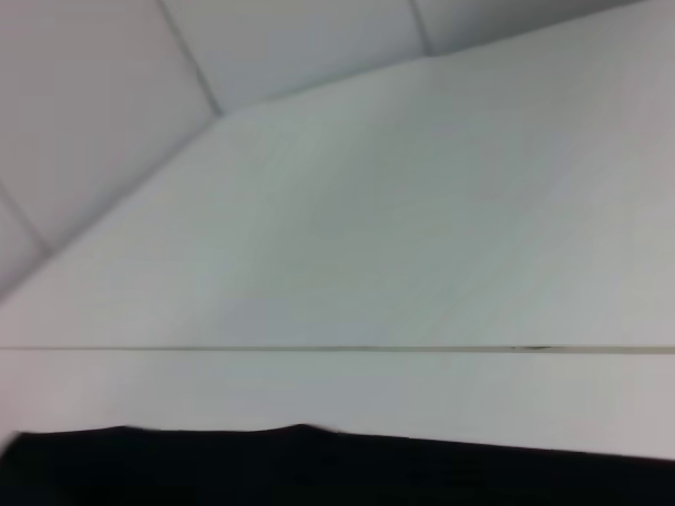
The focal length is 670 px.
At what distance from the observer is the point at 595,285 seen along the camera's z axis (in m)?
0.424

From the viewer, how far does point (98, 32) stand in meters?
0.999

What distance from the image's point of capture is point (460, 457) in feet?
1.154

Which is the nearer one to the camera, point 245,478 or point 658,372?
point 658,372

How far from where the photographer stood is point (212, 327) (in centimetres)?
59.6

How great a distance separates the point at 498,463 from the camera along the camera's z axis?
338 mm

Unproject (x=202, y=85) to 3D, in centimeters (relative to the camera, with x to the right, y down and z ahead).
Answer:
(-22.9, -28.4, 115.0)

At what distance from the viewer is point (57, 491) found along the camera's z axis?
0.475 m

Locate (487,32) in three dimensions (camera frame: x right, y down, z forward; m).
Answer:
(0.202, -0.298, 0.915)

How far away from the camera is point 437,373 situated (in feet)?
1.374

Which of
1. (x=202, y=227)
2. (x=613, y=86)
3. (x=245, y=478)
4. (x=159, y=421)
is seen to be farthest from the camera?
(x=202, y=227)

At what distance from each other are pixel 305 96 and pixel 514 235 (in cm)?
66.5

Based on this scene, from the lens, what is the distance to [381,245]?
0.587 metres

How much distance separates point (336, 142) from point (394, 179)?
0.639ft

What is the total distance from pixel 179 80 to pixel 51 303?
18.13 inches

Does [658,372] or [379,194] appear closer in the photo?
[658,372]

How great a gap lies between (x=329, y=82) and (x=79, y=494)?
2.512 ft

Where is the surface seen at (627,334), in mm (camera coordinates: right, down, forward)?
(163, 46, 378)

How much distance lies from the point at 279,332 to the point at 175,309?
162mm

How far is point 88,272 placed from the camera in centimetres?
85.5

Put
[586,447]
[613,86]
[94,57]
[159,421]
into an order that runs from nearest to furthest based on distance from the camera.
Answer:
[586,447] → [159,421] → [613,86] → [94,57]

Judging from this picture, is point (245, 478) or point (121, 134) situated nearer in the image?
point (245, 478)

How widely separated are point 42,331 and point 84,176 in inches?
12.07
